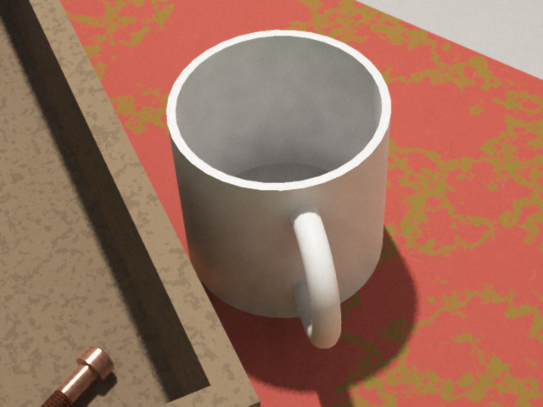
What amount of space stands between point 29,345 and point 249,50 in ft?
0.454

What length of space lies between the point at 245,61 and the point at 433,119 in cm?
10.6

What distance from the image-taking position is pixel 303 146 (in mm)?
452

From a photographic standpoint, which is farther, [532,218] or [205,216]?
[532,218]

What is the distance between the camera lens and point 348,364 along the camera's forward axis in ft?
1.319

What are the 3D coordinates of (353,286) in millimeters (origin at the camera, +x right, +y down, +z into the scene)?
(31, 32, 417)

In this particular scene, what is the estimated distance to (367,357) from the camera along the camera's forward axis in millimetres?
404

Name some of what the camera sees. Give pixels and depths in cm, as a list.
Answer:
- mug (282,136): 44.9 cm

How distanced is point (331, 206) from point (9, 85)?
19.9 centimetres

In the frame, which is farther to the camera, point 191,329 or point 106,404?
point 106,404

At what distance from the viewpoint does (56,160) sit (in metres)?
0.469

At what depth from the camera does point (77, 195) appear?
45.6 cm

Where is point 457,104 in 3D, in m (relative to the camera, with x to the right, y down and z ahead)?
(0.083, -0.044, 0.485)

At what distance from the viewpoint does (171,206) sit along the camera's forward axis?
454 mm

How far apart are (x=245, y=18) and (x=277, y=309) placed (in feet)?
0.574

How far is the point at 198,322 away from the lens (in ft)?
1.072

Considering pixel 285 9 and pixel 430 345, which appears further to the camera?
pixel 285 9

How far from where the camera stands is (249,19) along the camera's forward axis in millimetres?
528
